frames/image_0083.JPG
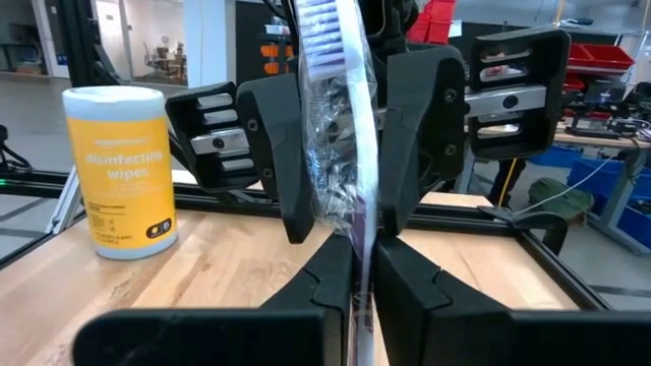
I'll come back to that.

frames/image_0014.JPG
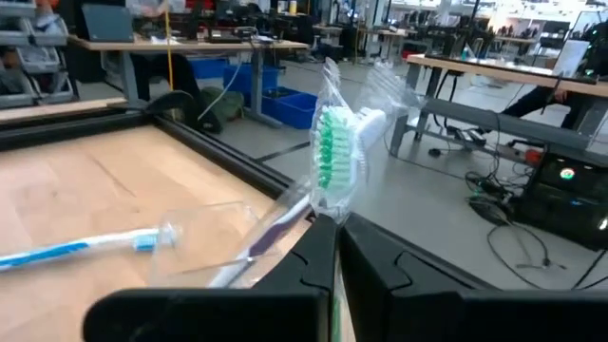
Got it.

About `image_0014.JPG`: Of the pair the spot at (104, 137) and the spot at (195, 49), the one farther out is the spot at (195, 49).
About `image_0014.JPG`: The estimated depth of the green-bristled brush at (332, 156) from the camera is 4.5 inches.
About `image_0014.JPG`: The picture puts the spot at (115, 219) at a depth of 11.9 inches.
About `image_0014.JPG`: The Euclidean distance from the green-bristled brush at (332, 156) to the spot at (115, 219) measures 10.9 inches.
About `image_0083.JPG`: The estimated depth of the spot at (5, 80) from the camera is 195.3 inches.
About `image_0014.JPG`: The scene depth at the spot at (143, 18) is 80.2 inches.
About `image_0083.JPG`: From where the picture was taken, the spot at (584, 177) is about 110.3 inches away.
